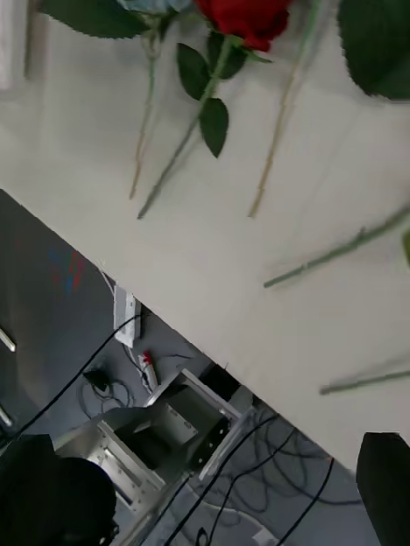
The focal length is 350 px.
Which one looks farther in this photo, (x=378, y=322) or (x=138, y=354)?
(x=138, y=354)

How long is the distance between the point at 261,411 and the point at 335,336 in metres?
1.178

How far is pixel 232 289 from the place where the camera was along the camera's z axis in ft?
1.385

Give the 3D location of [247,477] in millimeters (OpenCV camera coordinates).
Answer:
(196, 943, 1574)

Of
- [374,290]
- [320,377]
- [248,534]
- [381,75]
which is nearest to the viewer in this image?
[381,75]

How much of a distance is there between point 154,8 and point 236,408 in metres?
0.662

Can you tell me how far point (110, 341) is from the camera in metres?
1.843

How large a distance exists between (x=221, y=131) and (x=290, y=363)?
0.899 ft

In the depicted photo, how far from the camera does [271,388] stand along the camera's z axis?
432mm

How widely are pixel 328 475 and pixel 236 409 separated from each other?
887mm

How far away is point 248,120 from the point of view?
0.351m

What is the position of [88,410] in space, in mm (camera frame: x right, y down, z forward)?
(-759, 896, 2207)

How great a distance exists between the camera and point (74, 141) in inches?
20.06

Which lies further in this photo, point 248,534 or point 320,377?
point 248,534

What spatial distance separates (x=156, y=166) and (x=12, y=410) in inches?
132.42

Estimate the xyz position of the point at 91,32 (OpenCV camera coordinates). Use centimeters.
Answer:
(-9.6, -20.3, 28.6)

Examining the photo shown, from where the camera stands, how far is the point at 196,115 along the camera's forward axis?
15.04 inches

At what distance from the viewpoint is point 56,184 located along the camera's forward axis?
564mm

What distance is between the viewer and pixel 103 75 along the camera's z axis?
0.443 metres

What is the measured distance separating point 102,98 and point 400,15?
1.144ft

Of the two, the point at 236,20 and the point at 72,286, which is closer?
the point at 236,20

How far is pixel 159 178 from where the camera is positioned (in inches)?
17.25

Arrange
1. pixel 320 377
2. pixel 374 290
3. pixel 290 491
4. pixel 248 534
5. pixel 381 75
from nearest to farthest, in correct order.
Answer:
pixel 381 75 → pixel 374 290 → pixel 320 377 → pixel 290 491 → pixel 248 534
